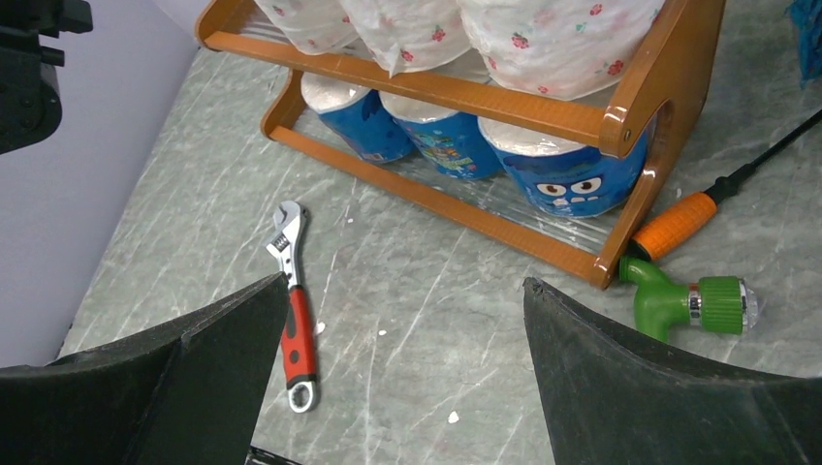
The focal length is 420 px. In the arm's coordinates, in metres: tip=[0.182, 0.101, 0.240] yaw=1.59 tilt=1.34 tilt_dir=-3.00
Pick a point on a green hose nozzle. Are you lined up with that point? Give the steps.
Green hose nozzle: pixel (711, 304)
Where the gripper would land if it went straight down: (547, 366)
Offset right in the image ≈ 0.119 m
Offset up in the image ≈ 0.028 m
Image right, in the arm's axes = (cos(yaw), sin(yaw)) = (cos(1.59), sin(1.59)) = (-0.019, 1.000)
Image up, in the arm's axes = (-sin(yaw), cos(yaw)) = (-1.000, -0.019)
Move = offset right * image right + offset up * image up = 0.119 * (-0.019, 1.000) + 0.028 * (-1.000, -0.019) = (-0.030, 0.118) m
New position = tip + move = (0.182, 0.101) + (-0.030, 0.118) = (0.152, 0.219) m
Distance to move = sqrt((-0.030)^2 + 0.118^2) = 0.122 m
Lined up (within 0.02 m)? 0.122 >= 0.02, so no
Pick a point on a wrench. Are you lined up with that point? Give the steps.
Wrench: pixel (289, 215)
Where the gripper would land if it went straight down: (547, 366)
Offset right in the image ≈ -0.285 m
Offset up in the image ≈ 0.194 m
Image right, in the arm's axes = (cos(yaw), sin(yaw)) = (cos(1.59), sin(1.59)) = (-0.019, 1.000)
Image up, in the arm's axes = (-sin(yaw), cos(yaw)) = (-1.000, -0.019)
Move = offset right * image right + offset up * image up = -0.285 * (-0.019, 1.000) + 0.194 * (-1.000, -0.019) = (-0.189, -0.289) m
New position = tip + move = (0.182, 0.101) + (-0.189, -0.289) = (-0.007, -0.188) m
Distance to move = sqrt((-0.189)^2 + (-0.289)^2) = 0.345 m
Lined up (within 0.02 m)? 0.345 >= 0.02, so no
